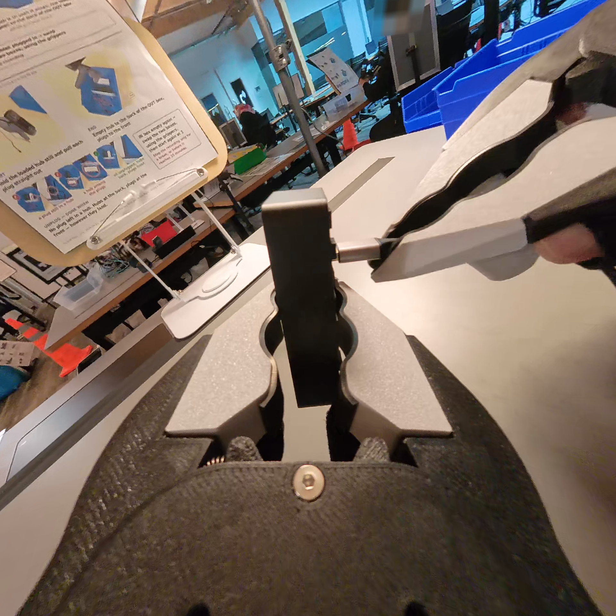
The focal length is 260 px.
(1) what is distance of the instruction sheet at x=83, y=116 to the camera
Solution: 358 mm
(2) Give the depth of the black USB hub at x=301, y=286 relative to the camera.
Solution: 103 mm
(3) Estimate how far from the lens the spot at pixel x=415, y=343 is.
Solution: 91 mm
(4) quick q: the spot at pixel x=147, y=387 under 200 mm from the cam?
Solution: no
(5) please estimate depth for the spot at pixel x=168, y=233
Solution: 1709 mm
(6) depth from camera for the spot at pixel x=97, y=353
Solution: 1813 mm
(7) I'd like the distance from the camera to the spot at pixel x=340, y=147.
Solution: 4296 mm
